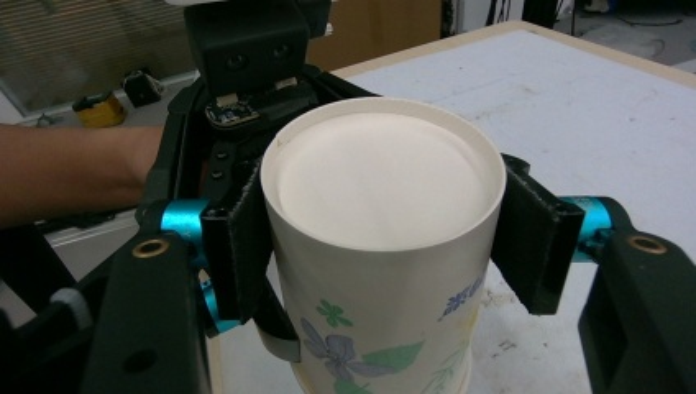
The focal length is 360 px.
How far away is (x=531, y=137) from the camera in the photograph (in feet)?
1.141

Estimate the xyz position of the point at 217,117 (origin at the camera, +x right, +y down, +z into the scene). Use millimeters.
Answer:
(-53, -32, 146)

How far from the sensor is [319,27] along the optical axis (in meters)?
0.176

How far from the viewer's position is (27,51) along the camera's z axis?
6.053 feet

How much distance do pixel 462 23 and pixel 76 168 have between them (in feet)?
6.259

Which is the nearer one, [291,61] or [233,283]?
[233,283]

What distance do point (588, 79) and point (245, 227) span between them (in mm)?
477

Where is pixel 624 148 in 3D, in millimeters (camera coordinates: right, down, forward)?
(247, -43, 315)

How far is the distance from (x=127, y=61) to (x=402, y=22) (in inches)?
61.89

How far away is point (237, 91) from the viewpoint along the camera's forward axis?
0.519 feet

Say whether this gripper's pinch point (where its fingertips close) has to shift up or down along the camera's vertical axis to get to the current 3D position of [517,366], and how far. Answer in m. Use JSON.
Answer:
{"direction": "down", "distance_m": 0.087}

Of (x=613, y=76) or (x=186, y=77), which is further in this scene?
(x=186, y=77)

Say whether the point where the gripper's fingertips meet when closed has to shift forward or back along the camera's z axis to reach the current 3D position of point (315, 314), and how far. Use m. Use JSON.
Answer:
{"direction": "back", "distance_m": 0.027}

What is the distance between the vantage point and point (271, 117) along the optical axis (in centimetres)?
15.6

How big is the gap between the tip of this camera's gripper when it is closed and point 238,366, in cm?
16.4

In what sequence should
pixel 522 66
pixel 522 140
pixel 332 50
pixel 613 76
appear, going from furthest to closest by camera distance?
pixel 332 50 > pixel 522 66 > pixel 613 76 > pixel 522 140

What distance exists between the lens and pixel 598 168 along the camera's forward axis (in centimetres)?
30.2

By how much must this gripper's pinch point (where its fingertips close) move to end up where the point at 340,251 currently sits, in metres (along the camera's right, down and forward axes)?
(-0.010, 0.004, -0.044)

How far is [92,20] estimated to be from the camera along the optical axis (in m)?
1.869

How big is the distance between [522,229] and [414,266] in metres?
0.029

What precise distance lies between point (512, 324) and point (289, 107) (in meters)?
0.179

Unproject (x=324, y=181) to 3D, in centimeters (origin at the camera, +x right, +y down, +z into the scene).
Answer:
(-0.6, -0.3, 8.3)

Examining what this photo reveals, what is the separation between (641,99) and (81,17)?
239.7cm

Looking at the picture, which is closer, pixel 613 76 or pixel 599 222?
pixel 599 222

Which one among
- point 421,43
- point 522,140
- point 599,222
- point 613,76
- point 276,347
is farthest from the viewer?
point 421,43

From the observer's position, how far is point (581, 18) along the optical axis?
2.239m

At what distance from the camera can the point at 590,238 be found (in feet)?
0.242
